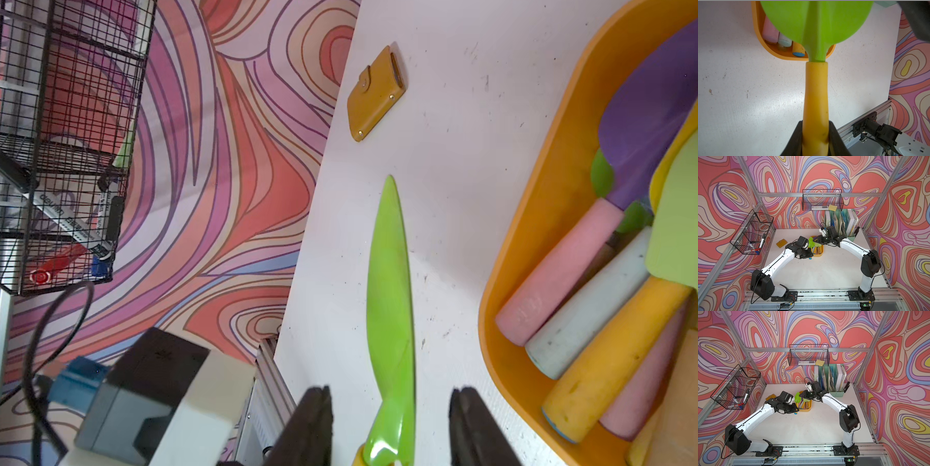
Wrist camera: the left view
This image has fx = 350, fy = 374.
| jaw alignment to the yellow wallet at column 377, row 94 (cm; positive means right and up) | -3, 1 |
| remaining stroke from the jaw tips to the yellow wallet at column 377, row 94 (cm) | 43 |
